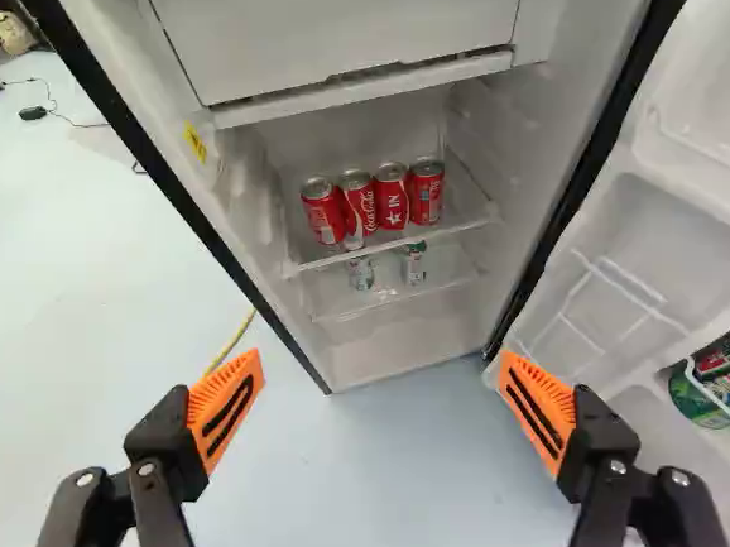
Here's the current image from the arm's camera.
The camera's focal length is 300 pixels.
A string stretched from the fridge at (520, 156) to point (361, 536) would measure 75.3 cm.
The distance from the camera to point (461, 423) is 68.1 cm.
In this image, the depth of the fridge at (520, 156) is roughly 44.3 cm.
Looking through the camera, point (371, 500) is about 60.3 cm away.
